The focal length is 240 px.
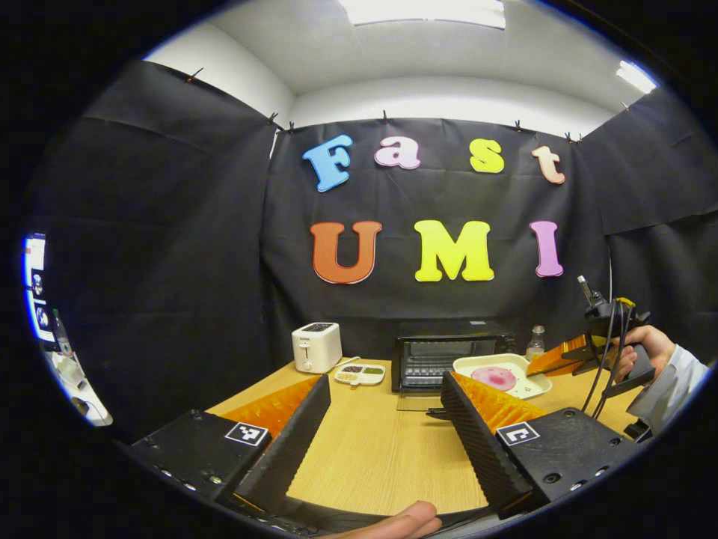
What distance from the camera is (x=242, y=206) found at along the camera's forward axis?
89.1 centimetres

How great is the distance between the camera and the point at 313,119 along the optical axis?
1.167 meters

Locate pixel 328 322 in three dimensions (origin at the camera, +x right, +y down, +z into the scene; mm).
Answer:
(-128, 245, 960)

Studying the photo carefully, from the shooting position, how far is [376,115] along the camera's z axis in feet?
3.599

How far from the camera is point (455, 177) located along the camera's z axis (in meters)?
0.953

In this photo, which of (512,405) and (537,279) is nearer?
(512,405)

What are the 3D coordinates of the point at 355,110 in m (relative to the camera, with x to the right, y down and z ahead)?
(-0.059, -1.092, 1.152)

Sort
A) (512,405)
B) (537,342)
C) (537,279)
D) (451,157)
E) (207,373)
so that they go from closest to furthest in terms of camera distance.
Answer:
(512,405), (537,342), (207,373), (537,279), (451,157)

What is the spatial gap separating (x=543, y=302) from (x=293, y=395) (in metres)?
1.056

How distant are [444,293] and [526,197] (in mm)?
646

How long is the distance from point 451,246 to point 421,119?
81.7cm

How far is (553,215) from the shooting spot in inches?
31.71

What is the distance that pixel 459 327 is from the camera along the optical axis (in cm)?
62.0

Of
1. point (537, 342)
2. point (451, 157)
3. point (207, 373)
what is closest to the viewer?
point (537, 342)

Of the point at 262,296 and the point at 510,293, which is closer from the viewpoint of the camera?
the point at 510,293

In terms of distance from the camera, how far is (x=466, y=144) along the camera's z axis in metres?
0.953

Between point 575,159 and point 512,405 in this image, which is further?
point 575,159

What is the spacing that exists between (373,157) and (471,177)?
0.473m

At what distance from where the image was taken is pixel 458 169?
952 millimetres

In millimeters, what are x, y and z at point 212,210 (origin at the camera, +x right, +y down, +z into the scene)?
(-568, -251, 764)

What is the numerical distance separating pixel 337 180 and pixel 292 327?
78.3 cm

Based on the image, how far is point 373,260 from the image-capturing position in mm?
973

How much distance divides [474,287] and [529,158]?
832 mm
